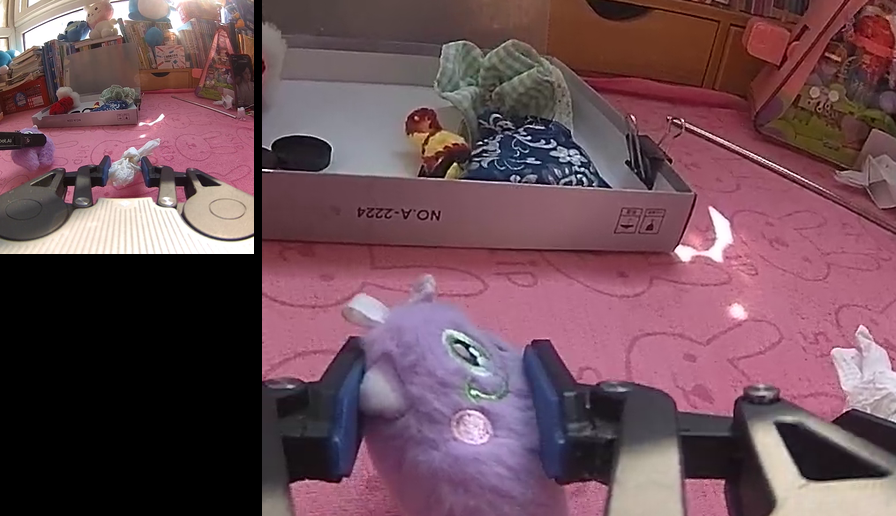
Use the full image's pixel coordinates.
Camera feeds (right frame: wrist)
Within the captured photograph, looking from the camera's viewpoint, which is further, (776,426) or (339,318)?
(339,318)

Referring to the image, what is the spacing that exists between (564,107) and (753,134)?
9.04 inches

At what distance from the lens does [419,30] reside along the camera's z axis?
0.48 metres

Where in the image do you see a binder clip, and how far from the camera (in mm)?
(651,158), 373 mm

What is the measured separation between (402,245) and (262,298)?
7.3 cm

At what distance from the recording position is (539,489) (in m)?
0.12

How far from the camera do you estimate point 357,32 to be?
45.7cm

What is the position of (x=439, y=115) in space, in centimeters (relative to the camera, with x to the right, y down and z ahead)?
(-8.8, -9.0, 40.6)

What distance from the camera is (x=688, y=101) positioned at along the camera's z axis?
612 mm

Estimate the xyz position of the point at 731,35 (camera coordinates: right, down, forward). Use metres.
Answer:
(0.160, -0.218, 0.631)

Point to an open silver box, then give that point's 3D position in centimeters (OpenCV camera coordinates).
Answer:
(363, 211), at (-9.2, -2.0, 27.3)

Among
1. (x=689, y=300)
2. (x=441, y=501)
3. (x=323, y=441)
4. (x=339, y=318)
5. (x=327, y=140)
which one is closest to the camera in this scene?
(x=323, y=441)

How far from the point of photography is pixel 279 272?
0.25 meters

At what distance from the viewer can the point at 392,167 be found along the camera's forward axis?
34.9 centimetres

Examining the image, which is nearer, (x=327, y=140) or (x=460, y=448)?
(x=460, y=448)

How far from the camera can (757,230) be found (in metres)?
0.41

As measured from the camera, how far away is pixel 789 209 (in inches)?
17.86

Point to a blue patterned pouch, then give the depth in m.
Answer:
(531,158), 0.334 m

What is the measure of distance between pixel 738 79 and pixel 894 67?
17.6 centimetres

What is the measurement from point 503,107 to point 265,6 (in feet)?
0.67

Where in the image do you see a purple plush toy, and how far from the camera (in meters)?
(465, 424), 0.122 meters
